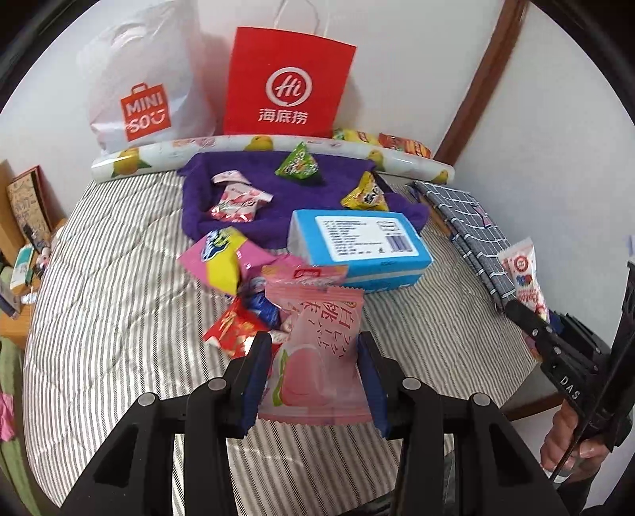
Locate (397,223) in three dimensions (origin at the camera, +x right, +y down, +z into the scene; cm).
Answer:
(10.8, -6.7, 29.3)

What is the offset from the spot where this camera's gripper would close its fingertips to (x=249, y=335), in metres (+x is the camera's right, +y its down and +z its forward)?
(-0.050, 0.013, 0.055)

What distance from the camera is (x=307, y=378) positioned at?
0.299 ft

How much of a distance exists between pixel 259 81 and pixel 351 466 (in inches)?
21.73

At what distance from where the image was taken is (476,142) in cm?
56.7

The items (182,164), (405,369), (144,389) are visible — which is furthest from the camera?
(182,164)

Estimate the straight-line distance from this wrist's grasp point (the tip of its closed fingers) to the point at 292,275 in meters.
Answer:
0.080

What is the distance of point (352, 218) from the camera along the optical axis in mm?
273

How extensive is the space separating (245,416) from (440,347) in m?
0.269

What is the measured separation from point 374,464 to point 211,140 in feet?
1.631

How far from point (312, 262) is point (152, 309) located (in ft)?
0.564

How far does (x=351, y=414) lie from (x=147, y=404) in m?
0.079

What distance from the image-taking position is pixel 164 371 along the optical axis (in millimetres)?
178

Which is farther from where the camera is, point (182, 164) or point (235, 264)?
point (182, 164)

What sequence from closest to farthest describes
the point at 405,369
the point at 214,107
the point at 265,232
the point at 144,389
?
1. the point at 144,389
2. the point at 405,369
3. the point at 265,232
4. the point at 214,107

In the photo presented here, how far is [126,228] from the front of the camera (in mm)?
265

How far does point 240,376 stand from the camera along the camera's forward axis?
0.255ft

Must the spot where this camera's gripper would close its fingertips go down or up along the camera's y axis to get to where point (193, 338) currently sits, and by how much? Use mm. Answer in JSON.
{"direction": "down", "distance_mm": 24}

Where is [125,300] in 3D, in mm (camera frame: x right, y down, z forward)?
(-202, 26, 207)

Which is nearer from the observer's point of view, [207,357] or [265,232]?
[207,357]

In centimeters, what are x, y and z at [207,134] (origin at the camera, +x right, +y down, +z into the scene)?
(-20.6, -27.7, 38.7)

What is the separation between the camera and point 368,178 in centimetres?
35.0

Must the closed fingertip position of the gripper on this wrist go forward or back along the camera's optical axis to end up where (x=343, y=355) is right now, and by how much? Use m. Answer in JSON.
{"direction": "back", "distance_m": 0.034}

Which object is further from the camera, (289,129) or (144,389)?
(289,129)

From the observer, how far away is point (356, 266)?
235 millimetres

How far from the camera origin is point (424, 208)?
365 millimetres

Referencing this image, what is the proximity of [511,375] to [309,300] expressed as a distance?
1.204 feet
